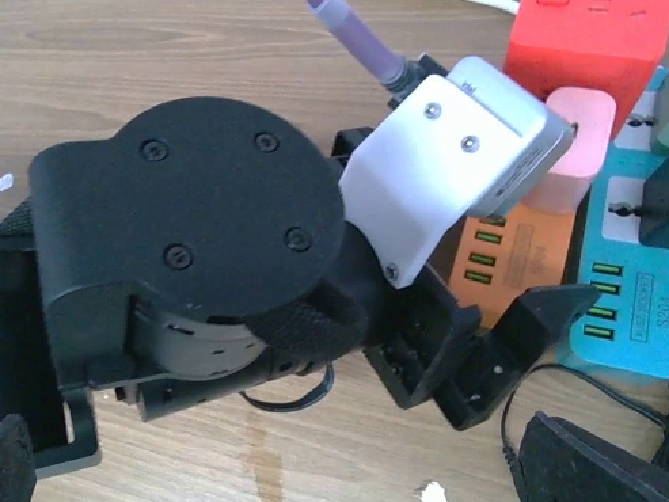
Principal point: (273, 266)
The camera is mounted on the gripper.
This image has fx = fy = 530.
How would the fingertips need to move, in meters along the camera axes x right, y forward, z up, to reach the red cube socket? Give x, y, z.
(0.134, 0.125, 0.134)
